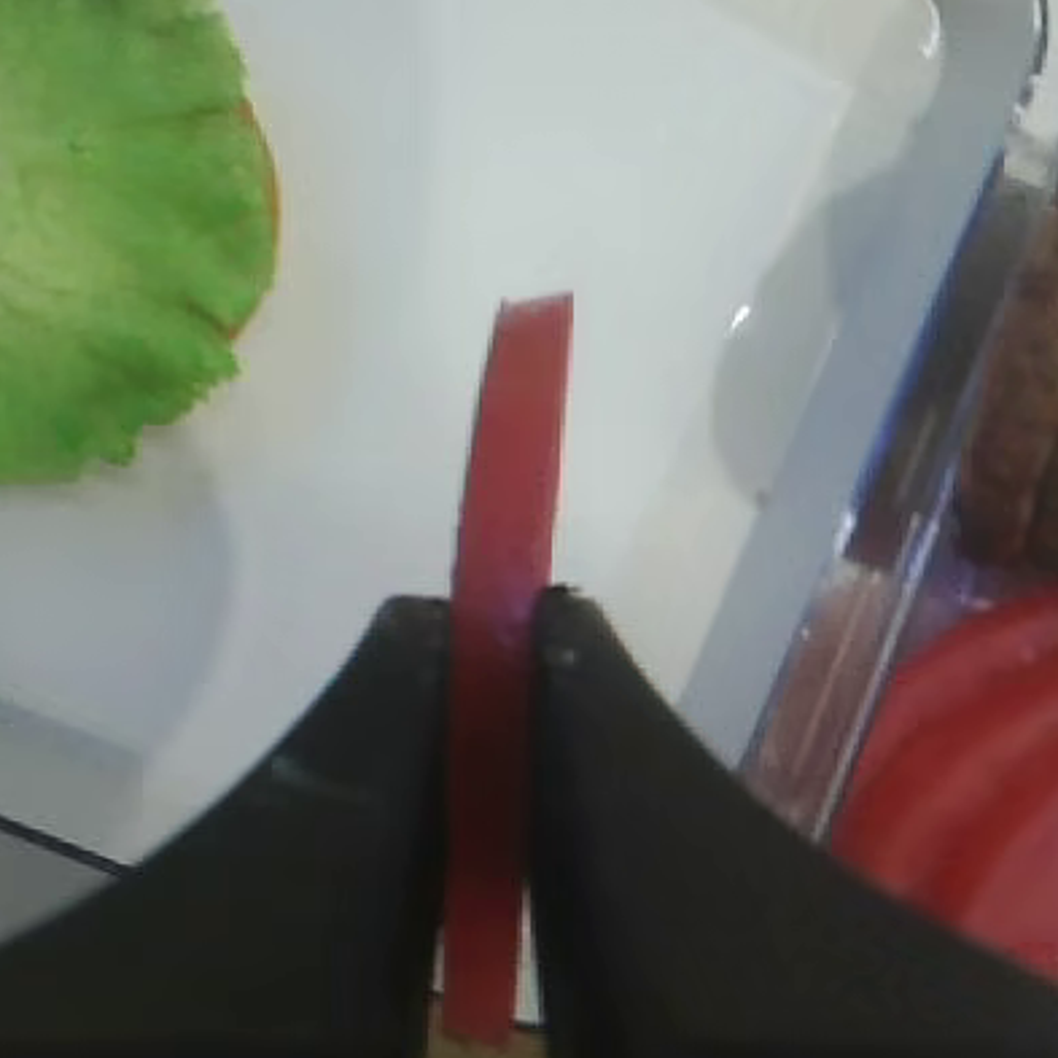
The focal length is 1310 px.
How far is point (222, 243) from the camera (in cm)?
25.8
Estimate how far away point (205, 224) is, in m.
0.258
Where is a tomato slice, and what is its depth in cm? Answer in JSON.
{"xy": [502, 569], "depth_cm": 11.8}
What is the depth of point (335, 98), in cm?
28.2
